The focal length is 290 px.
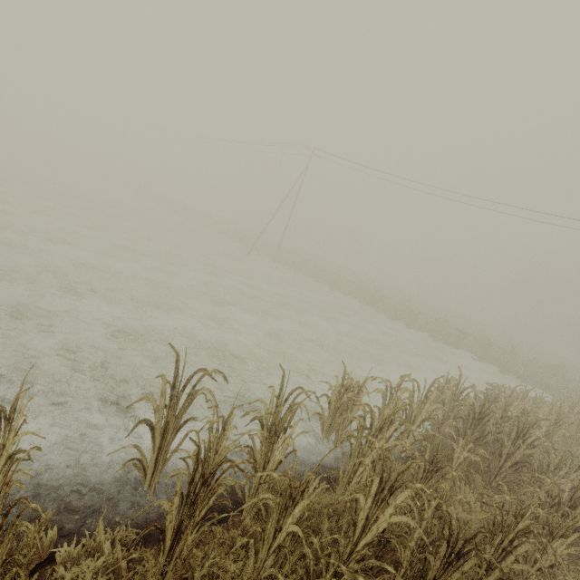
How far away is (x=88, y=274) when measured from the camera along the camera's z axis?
34.4 ft

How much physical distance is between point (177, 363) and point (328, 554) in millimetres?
3039

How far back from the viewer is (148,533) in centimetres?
331

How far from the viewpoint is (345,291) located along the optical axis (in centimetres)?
2834

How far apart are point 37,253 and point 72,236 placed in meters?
3.95

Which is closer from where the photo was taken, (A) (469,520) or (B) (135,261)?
(A) (469,520)

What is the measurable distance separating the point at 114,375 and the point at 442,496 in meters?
6.08

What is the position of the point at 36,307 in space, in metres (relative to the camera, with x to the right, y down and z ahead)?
(-6.32, 0.44, 7.23)

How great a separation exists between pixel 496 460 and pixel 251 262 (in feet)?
82.9

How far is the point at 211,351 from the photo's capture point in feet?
28.3

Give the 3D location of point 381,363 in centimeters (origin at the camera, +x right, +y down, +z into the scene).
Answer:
(446, 361, 1419)

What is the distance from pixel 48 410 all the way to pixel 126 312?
181 inches

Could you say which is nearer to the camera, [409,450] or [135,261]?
[409,450]

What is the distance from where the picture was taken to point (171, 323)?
9320 mm

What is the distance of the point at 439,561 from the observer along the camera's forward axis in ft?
10.0

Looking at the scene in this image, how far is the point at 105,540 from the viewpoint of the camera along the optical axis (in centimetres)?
288

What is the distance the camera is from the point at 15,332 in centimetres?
607

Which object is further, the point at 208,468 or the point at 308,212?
the point at 308,212

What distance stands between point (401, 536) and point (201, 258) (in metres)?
20.3

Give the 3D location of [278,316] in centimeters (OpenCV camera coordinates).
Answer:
(-59, 140, 1515)

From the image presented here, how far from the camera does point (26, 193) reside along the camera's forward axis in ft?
66.3

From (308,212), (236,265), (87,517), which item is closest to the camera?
(87,517)

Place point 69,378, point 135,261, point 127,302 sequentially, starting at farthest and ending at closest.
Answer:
point 135,261 > point 127,302 > point 69,378
